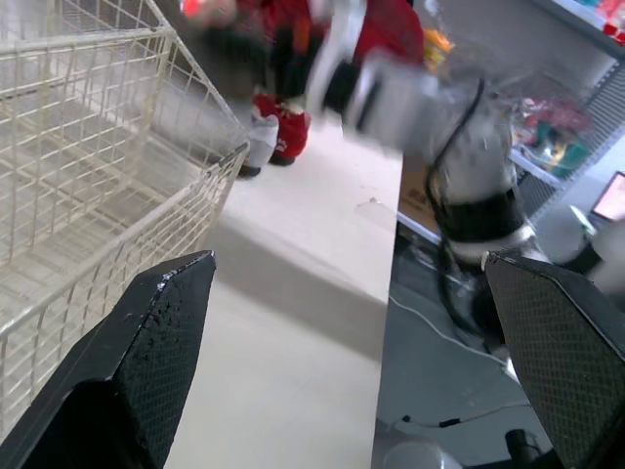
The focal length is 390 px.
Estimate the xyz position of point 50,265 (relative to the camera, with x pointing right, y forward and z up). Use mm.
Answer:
(-154, 219, -17)

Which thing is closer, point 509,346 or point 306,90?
point 509,346

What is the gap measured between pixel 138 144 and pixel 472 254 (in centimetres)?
28.0

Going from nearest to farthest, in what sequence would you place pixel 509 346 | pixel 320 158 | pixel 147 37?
pixel 509 346 → pixel 147 37 → pixel 320 158

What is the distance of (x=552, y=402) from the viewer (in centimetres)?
7.4

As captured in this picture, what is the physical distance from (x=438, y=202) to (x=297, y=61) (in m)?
0.151

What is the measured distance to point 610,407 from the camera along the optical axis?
6.1 cm

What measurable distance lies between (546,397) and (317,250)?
0.287 metres

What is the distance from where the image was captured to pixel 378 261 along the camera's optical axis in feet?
1.300

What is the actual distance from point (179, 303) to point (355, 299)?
0.268 metres

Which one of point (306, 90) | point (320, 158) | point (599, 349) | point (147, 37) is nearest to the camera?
point (599, 349)

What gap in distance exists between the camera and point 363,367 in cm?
28.1

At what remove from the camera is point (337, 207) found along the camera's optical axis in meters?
0.433

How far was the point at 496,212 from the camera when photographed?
28.9 cm

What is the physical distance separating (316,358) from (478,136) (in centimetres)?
19.0

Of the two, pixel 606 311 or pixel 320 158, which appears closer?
pixel 606 311

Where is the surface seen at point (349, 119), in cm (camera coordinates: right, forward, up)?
(2.3, 27.8, 8.3)

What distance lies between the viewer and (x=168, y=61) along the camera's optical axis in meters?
0.219

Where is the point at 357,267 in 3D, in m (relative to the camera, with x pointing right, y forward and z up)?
(0.039, 0.370, -0.031)

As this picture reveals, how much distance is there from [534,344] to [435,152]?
0.717 feet

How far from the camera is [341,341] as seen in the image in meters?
0.291

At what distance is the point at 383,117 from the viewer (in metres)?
0.272

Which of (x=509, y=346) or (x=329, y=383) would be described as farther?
(x=329, y=383)
